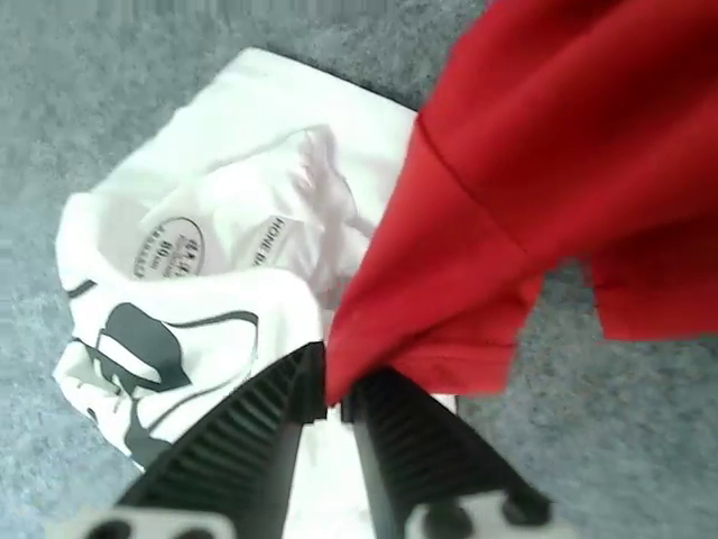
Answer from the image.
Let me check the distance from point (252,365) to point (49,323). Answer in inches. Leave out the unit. 6.2
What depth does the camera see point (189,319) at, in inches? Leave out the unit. 6.8
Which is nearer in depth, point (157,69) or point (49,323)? point (157,69)
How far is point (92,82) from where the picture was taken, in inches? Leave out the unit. 9.5
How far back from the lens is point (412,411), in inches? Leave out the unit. 4.1
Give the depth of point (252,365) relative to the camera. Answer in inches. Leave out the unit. 6.7
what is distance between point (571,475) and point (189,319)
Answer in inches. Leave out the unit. 5.8
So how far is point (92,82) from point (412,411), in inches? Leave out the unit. 8.9
